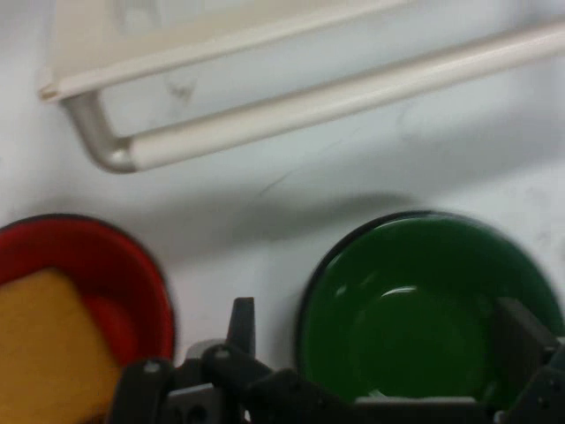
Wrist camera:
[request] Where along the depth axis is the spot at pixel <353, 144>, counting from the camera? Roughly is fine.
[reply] 0.41 meters
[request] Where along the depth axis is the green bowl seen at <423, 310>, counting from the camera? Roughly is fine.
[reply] 0.37 meters
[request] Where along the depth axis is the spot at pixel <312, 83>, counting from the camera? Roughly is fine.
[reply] 0.43 meters
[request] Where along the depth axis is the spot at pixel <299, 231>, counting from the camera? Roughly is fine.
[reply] 0.40 meters
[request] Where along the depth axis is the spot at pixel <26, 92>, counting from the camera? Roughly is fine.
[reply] 0.43 meters
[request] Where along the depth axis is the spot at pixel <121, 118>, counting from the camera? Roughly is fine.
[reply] 0.43 meters
